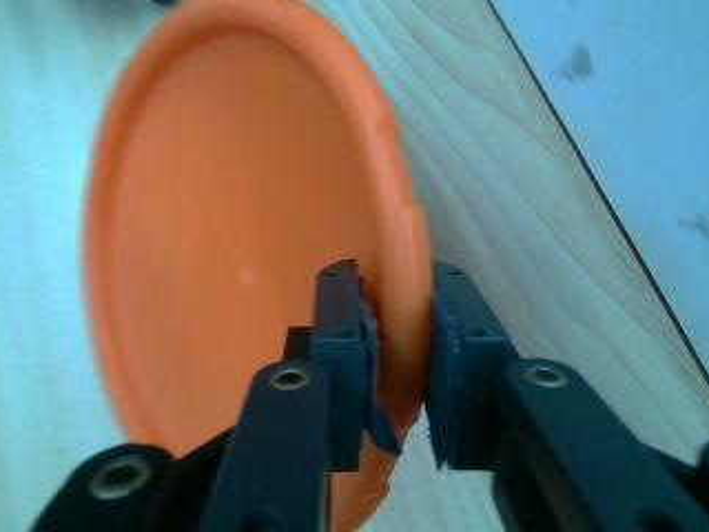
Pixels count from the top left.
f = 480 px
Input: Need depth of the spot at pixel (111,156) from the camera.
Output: Maybe 18.6 cm.
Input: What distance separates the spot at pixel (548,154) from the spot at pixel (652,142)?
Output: Estimated: 4.8 cm.
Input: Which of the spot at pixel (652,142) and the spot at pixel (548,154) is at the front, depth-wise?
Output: The spot at pixel (652,142) is closest.
